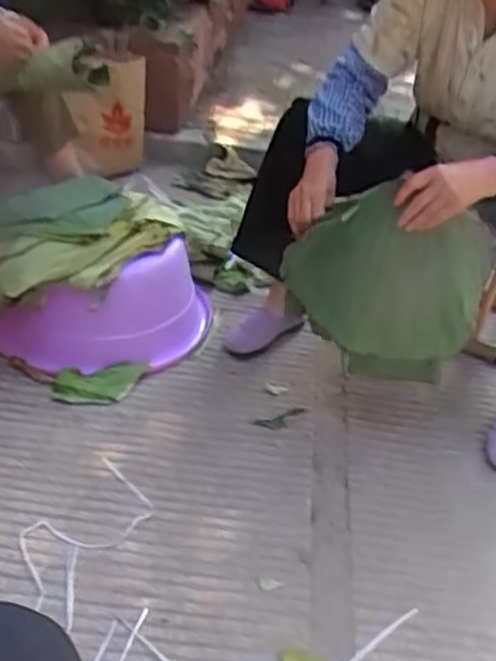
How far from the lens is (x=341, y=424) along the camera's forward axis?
4.422ft

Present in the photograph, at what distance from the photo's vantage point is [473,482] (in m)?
1.24

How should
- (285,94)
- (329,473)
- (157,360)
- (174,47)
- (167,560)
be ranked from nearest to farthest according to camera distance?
1. (167,560)
2. (329,473)
3. (157,360)
4. (174,47)
5. (285,94)

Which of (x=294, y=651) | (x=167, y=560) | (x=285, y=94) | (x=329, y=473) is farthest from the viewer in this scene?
(x=285, y=94)

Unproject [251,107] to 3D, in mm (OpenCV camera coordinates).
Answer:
(12, -607, 2191)

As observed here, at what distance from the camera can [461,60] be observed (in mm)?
1247

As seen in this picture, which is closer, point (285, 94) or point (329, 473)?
point (329, 473)

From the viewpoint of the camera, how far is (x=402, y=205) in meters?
1.14

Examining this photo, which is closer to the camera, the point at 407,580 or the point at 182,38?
the point at 407,580

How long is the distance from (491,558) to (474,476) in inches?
7.09

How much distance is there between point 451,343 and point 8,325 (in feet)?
2.53

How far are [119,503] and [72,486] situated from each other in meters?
0.08

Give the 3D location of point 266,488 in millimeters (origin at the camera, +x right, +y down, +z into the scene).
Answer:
(31, 259, 1209)

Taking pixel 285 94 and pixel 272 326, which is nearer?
pixel 272 326

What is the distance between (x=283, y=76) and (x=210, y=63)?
378 mm

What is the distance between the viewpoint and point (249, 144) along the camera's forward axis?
200.6 centimetres

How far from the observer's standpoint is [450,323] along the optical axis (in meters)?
1.11

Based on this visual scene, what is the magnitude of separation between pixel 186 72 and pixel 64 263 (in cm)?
81.8

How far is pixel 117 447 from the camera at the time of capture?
1.24 meters

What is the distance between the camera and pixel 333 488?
122.8cm

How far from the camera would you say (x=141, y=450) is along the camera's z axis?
48.99 inches

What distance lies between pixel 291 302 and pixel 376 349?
0.585ft

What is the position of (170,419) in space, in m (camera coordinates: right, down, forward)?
(-0.134, 0.158, 1.312)
